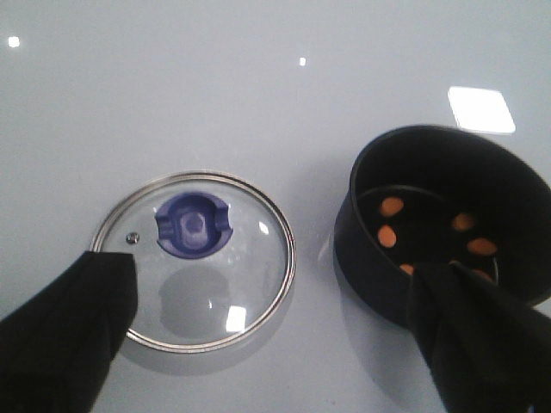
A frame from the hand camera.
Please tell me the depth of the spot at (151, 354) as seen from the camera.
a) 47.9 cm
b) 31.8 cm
b
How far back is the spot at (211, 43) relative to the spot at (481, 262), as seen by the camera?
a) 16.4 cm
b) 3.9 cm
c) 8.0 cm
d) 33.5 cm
a
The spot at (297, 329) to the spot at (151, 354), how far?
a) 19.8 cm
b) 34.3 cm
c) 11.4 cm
c
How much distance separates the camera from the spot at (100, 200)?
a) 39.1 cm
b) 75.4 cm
a
